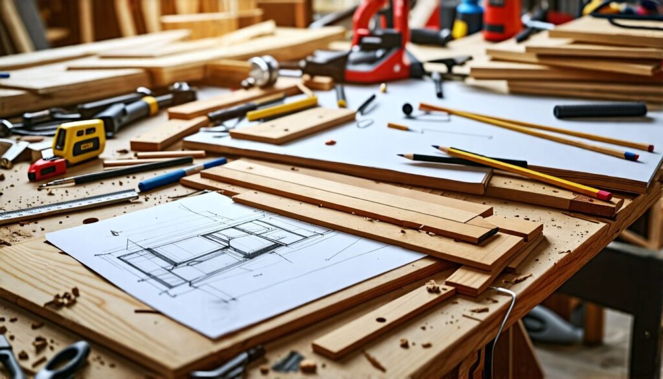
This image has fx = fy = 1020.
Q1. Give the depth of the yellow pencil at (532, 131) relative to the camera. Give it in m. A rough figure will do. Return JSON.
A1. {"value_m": 1.08}

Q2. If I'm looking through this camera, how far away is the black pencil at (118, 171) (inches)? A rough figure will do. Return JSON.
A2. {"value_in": 40}

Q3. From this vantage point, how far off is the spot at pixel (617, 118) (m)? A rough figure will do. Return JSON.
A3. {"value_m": 1.14}

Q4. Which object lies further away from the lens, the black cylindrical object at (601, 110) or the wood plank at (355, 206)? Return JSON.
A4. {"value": "black cylindrical object"}

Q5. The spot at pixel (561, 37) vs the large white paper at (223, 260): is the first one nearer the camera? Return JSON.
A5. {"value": false}

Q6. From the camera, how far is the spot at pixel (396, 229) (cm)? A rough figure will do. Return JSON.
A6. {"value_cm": 85}

